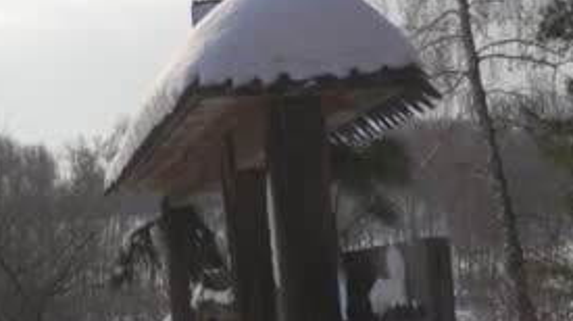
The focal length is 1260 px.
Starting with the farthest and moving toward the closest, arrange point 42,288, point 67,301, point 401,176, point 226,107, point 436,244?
point 67,301
point 42,288
point 401,176
point 226,107
point 436,244

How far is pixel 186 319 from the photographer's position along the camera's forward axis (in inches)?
301

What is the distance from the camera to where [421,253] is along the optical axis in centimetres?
377

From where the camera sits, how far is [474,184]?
23894 mm

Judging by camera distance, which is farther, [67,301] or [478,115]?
[67,301]

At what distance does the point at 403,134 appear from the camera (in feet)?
56.3

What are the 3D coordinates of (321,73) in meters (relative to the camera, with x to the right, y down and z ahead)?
(0.11, -0.26, 3.87)

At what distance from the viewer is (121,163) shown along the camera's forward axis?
561 centimetres

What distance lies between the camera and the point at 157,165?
20.4ft

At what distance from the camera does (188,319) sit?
763cm

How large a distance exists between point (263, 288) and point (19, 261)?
75.8 feet

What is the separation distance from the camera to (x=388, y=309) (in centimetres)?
396

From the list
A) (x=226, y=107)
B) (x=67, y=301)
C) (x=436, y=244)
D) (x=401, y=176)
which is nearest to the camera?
(x=436, y=244)

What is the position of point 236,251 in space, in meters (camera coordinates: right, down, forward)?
(-0.21, 0.38, 5.33)

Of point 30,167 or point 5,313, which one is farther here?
point 30,167

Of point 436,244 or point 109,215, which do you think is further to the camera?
point 109,215

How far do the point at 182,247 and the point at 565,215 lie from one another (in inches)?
600

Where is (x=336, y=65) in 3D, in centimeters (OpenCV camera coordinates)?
(15, -29, 389)

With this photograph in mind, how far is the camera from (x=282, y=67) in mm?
3876

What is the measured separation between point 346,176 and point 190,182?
6503 mm

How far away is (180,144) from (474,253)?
2019 centimetres

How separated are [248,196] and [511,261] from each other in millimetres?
14720

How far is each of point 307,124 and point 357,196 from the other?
34.9ft
